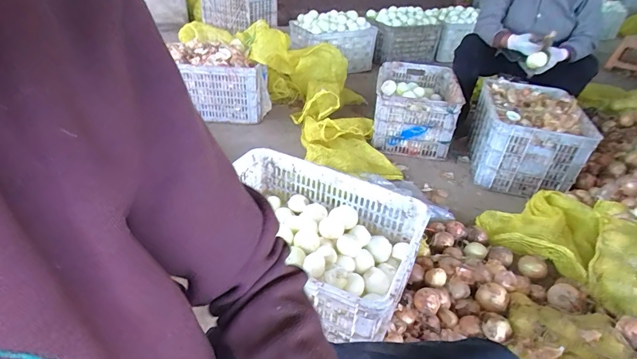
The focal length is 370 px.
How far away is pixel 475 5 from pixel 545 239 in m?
1.694

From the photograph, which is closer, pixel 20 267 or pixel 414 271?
pixel 20 267

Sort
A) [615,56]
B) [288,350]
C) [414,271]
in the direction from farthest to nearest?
[615,56]
[414,271]
[288,350]

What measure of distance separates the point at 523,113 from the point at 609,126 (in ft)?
1.540

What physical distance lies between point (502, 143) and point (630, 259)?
0.522 metres

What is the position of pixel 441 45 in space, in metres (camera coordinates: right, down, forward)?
(0.839, -0.911, 2.528)

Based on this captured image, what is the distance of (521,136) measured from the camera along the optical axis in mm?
1234

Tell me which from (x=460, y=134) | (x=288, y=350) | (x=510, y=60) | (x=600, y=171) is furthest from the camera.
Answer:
(x=460, y=134)

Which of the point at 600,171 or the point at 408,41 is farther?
the point at 408,41

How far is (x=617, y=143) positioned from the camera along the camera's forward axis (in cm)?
139.0

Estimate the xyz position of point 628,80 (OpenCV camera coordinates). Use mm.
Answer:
(1880, -598, 2250)

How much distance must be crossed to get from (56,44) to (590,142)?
139.6cm

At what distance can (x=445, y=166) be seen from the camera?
1520mm

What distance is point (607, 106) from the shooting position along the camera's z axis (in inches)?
62.71

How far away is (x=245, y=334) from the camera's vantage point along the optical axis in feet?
0.926

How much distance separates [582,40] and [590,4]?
186 mm

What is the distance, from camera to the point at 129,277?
16.7 cm

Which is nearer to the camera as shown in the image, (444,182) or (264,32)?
(444,182)

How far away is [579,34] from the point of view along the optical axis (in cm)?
139.9

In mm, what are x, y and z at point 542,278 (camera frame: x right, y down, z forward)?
(628, 276, 1040)

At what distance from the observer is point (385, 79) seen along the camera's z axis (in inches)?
72.65

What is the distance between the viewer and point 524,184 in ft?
4.381

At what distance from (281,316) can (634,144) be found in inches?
59.62
